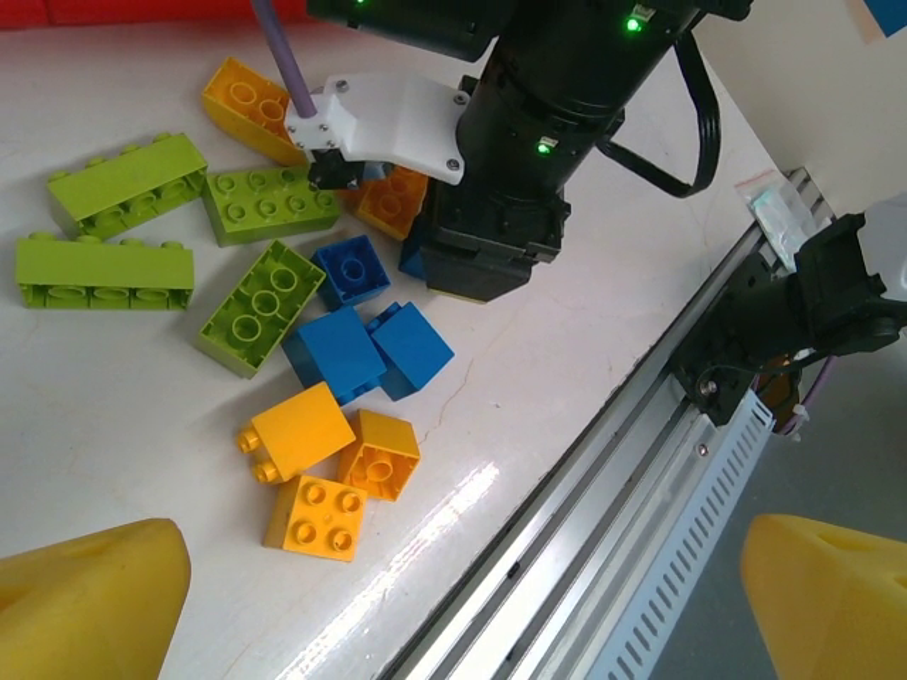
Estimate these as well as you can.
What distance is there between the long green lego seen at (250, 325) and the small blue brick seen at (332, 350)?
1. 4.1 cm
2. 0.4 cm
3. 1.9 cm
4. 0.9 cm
1
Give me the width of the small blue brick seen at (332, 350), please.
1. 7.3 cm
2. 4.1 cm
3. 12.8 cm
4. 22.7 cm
2
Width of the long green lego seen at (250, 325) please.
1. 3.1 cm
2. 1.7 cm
1
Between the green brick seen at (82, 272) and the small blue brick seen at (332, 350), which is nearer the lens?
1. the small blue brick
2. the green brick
2
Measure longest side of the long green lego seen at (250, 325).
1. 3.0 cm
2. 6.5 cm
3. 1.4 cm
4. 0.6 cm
2
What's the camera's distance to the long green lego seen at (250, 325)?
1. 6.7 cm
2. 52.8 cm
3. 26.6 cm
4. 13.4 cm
3
